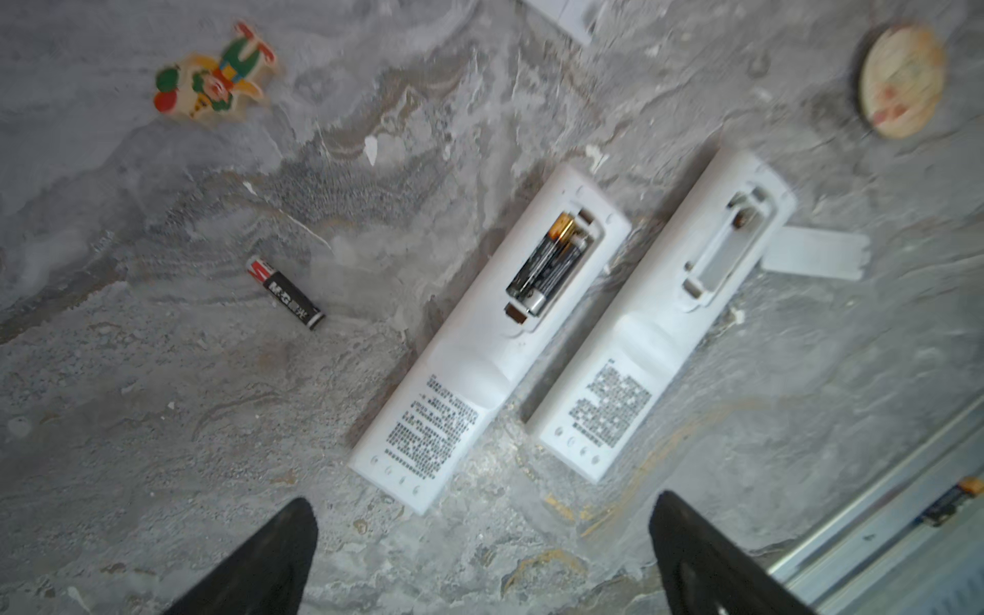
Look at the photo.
Operator: I need the long white plastic remote control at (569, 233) at the battery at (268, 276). Do I move it left or right in the picture?
Robot: Left.
Operator: Is the long white plastic remote control less wide than 3 centimetres? True or false?
Robot: False.
